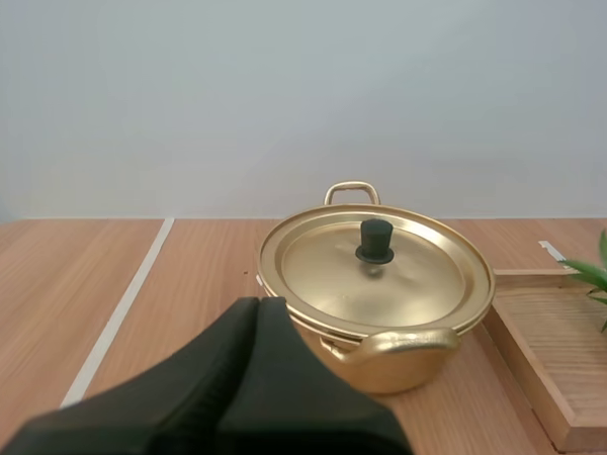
Query: Give me the depth of pixel column 361, row 209.
A: 36.1 cm B: 62.2 cm
Result: A
Query: Is it the lid at column 321, row 266 or pixel column 480, row 164 that's closer to the camera?
A: the lid at column 321, row 266 B: pixel column 480, row 164
Result: A
Query: Ranking pixel column 310, row 286 and pixel column 459, row 241 by distance from the camera, which comes out farther?
A: pixel column 310, row 286 B: pixel column 459, row 241
Result: B
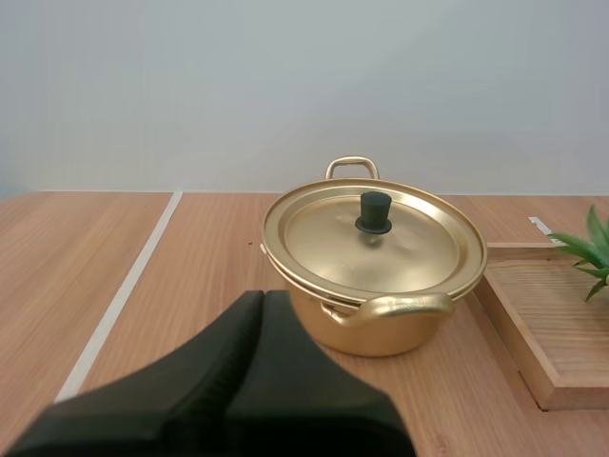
Query: Give me the depth of pixel column 478, row 357.
A: 60.1 cm B: 129.5 cm C: 278.9 cm D: 27.9 cm
Result: D
Query: Is it the pot at column 373, row 271 or pixel column 520, row 294 that's closer to the camera?
A: the pot at column 373, row 271 B: pixel column 520, row 294
Result: A
Query: Ranking pixel column 495, row 395 and pixel column 148, row 324 by distance from the camera, which comes out farther?
A: pixel column 495, row 395 B: pixel column 148, row 324
Result: B
